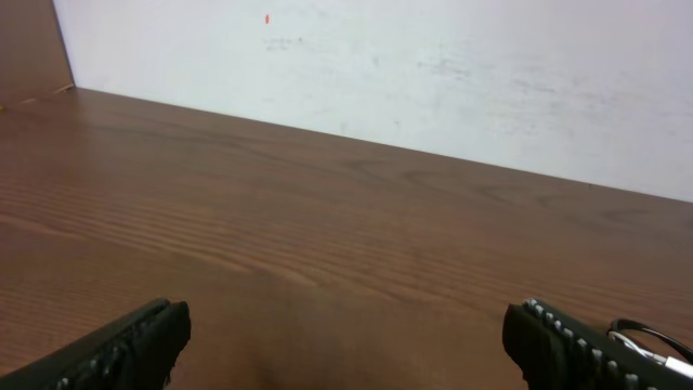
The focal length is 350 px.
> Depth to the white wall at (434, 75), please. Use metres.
about 0.54 m
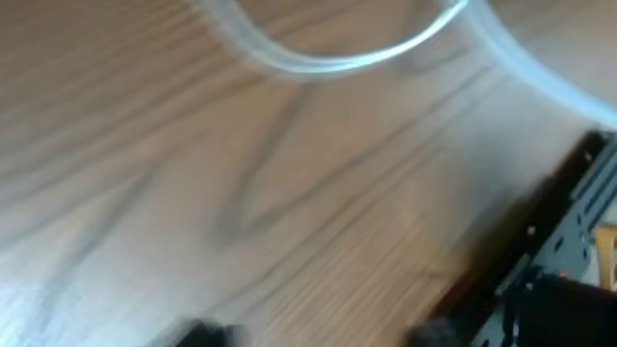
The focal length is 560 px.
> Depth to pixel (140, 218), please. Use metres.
about 0.23 m
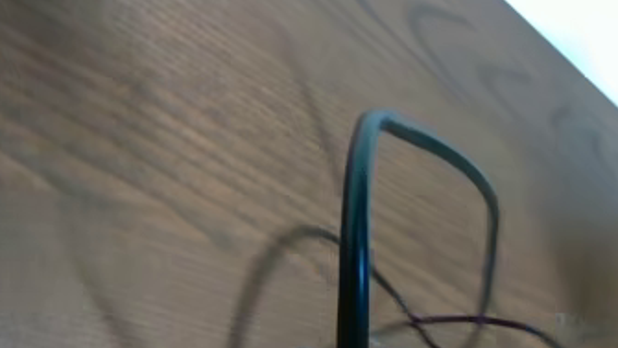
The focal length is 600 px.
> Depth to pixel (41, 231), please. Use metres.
about 0.30 m
